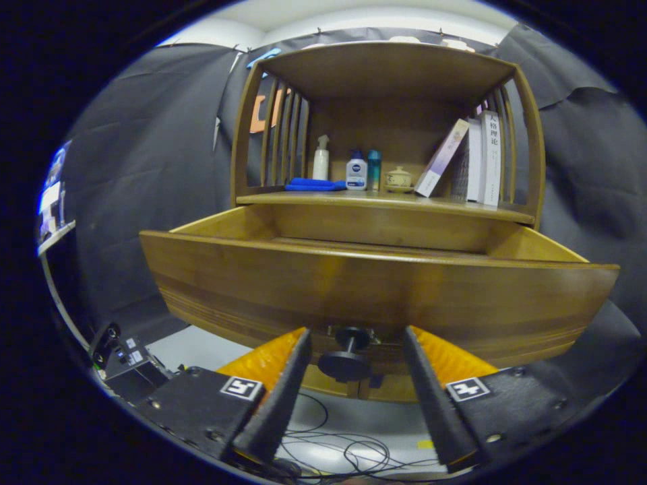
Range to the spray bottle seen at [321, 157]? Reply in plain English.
That's 605mm.
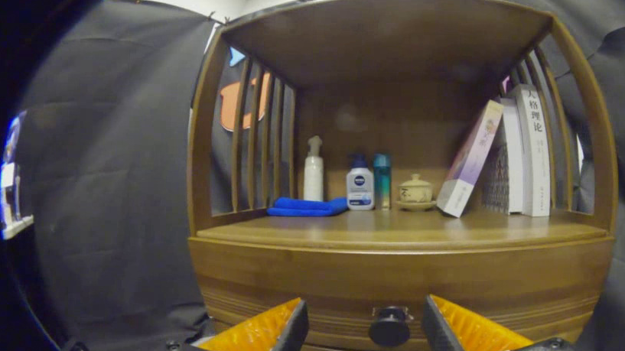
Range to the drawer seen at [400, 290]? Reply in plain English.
That's 194mm.
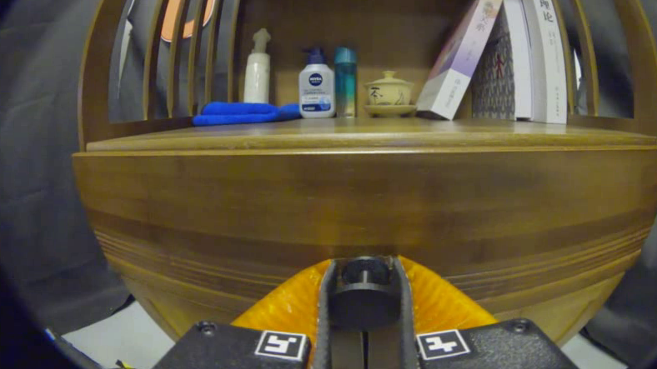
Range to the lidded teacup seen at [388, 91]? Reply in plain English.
That's 369mm.
